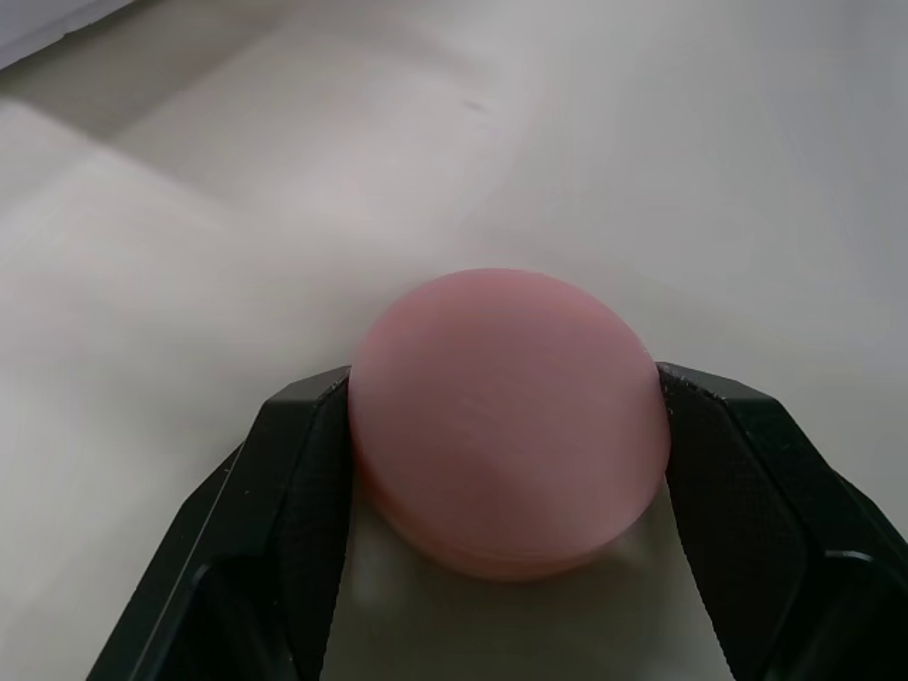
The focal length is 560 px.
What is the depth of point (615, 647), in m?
0.085
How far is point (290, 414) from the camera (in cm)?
7.1
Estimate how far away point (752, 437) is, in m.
0.066
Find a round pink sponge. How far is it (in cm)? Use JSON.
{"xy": [508, 422], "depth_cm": 8.0}
